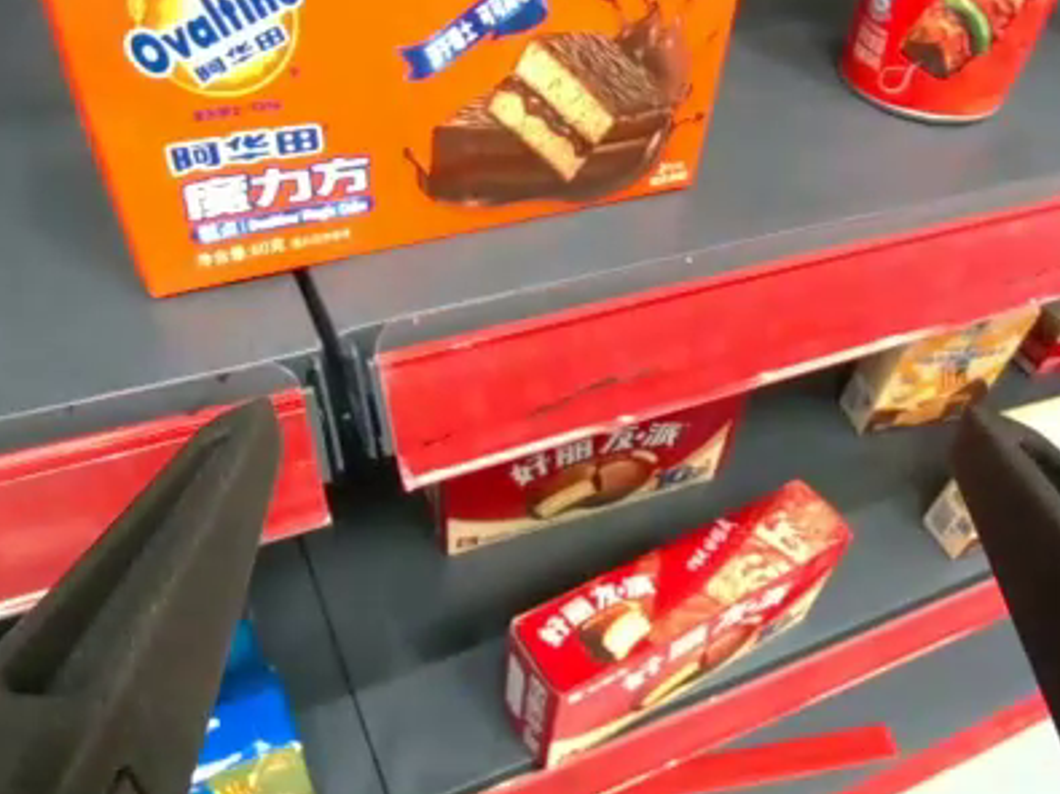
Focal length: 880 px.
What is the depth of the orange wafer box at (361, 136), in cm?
25.0
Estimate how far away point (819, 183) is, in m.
0.302
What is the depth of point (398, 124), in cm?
23.5
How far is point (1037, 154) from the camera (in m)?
0.331
